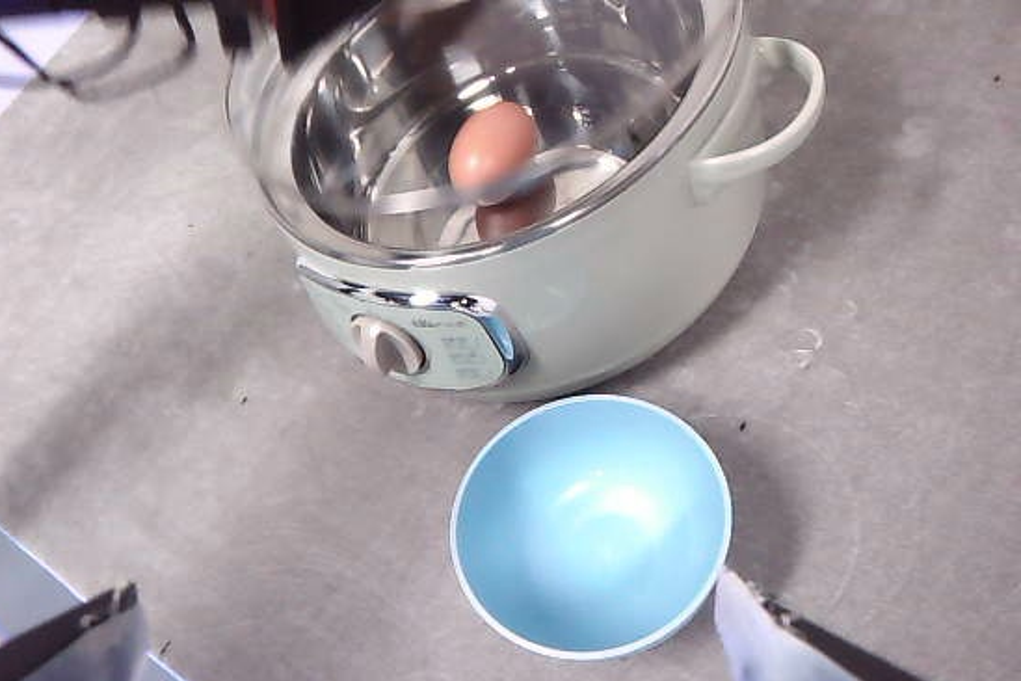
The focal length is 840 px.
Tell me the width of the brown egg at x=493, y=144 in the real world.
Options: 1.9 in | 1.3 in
1.9 in

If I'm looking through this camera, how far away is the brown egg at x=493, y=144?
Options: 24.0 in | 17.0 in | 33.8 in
17.0 in

